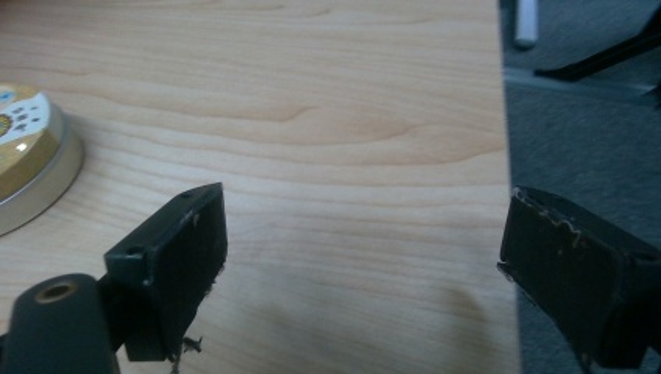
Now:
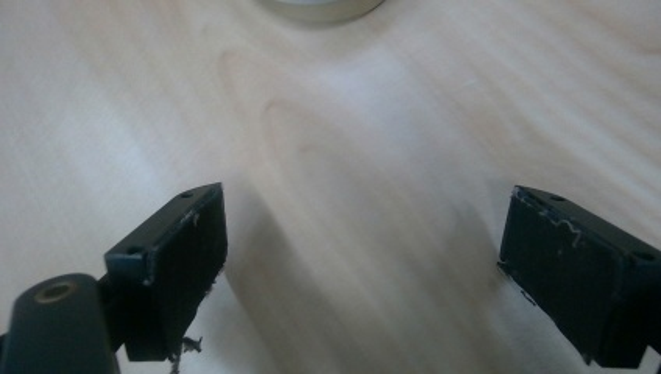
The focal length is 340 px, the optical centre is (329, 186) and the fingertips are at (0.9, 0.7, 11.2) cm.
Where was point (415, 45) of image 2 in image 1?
[112, 203]
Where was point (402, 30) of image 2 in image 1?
[94, 198]
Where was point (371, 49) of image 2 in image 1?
[70, 226]
